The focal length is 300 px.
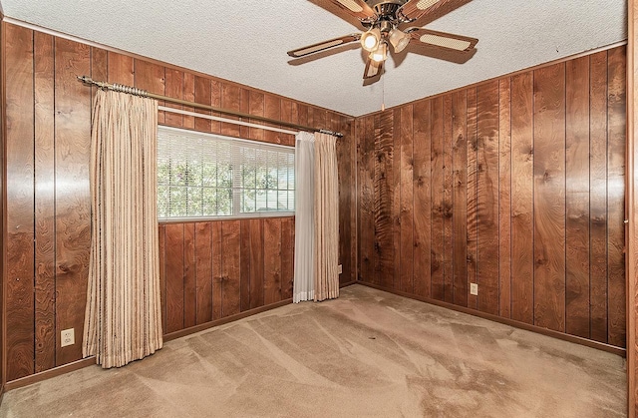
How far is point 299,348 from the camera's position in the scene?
2520mm

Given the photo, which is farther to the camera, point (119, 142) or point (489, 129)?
point (489, 129)

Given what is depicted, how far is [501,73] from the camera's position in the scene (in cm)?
290

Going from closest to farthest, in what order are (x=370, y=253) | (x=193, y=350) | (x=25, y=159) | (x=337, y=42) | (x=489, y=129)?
(x=337, y=42)
(x=25, y=159)
(x=193, y=350)
(x=489, y=129)
(x=370, y=253)

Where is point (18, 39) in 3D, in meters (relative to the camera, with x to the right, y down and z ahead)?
(-2.04, -1.15, 2.03)

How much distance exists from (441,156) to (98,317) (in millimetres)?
3571

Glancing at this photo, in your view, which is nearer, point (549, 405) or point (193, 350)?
point (549, 405)

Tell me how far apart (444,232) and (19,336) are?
149 inches

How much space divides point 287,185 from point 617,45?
3161 millimetres

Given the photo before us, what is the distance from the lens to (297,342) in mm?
2621

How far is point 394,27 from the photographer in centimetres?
163

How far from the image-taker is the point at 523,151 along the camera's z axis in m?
2.84

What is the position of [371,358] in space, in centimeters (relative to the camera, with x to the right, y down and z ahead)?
(41, 118, 235)

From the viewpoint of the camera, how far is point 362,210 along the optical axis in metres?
4.33

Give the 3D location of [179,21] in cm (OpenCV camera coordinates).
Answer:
(-96, -129, 206)

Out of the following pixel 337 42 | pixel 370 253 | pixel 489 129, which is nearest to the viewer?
pixel 337 42

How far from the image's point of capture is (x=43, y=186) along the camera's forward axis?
2.11 m

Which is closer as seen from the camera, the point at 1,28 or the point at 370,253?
the point at 1,28

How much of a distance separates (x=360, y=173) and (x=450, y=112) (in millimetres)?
1437

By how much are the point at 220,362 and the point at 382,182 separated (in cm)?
284

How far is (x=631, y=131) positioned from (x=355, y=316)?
262cm

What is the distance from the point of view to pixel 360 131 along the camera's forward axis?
14.3ft

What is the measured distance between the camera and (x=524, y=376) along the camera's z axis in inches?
82.7
